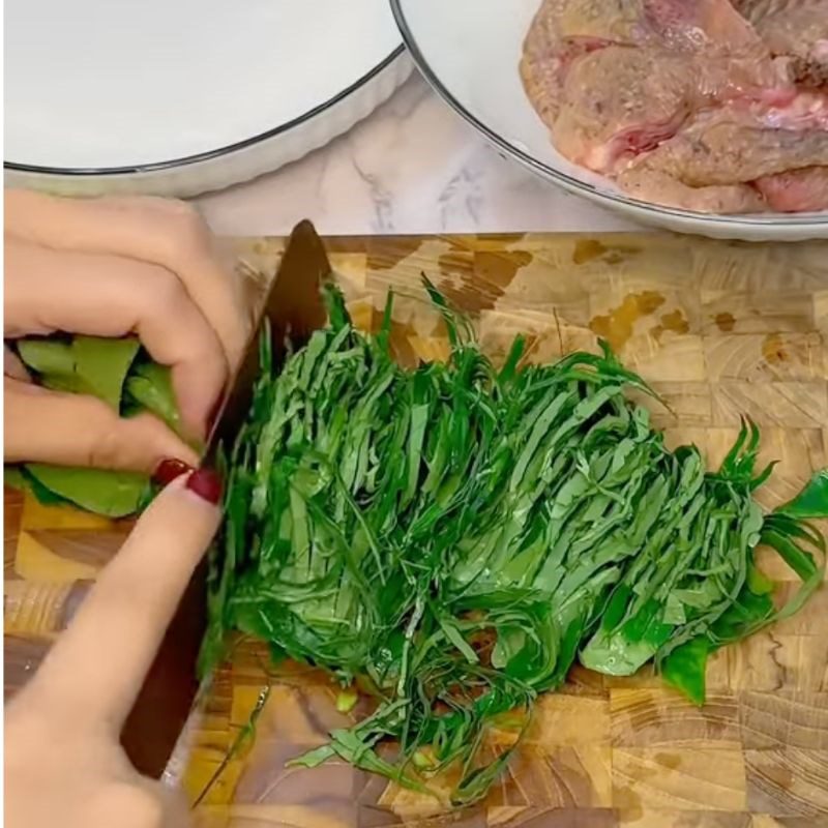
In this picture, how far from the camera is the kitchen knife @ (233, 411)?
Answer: Somewhere near 61.2 centimetres.
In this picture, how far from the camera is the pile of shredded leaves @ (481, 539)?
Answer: Somewhere near 60.6 centimetres.
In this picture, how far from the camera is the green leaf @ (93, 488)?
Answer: Somewhere near 63.1 centimetres.
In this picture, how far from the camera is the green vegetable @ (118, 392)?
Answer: Somewhere near 62.7 centimetres.
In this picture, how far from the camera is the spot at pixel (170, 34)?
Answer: Somewhere near 71.5 centimetres.
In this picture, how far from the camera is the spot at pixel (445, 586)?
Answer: Somewhere near 59.8 centimetres.
